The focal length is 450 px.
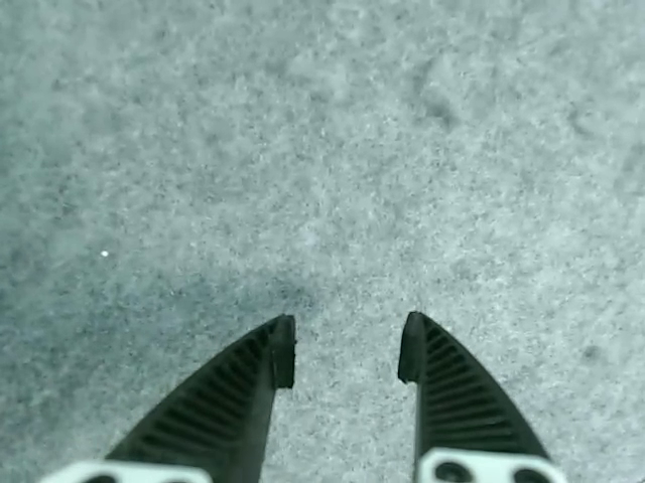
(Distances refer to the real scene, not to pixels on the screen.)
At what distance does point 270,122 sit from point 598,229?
4.82 inches

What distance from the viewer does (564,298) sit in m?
0.167

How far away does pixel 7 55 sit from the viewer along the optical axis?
5.23 inches

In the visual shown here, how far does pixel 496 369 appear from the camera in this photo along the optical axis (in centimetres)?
16.7

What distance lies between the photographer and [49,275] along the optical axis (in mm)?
143

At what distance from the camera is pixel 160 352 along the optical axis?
15.0cm

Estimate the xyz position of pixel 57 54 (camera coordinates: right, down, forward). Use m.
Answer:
(-0.082, -0.056, 0.135)

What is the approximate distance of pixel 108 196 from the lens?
142mm

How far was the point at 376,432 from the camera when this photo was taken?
0.534 ft

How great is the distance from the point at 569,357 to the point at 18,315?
0.623ft

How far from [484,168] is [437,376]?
8.5 cm

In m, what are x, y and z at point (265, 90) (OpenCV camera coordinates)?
(-0.022, -0.048, 0.145)

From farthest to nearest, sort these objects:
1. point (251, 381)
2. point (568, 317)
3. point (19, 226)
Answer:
point (568, 317) > point (19, 226) > point (251, 381)

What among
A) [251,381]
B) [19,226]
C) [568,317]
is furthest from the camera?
[568,317]

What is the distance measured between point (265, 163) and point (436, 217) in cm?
6.1

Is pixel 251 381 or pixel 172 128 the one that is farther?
pixel 172 128

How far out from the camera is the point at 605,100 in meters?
0.160

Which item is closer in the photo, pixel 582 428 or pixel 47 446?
pixel 47 446

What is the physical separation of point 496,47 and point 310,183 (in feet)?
0.254

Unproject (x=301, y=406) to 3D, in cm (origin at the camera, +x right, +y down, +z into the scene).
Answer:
(-1.1, 5.7, 15.8)

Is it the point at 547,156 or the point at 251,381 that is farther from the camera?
the point at 547,156

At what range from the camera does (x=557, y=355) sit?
169 millimetres

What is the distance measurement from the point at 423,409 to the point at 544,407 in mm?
105
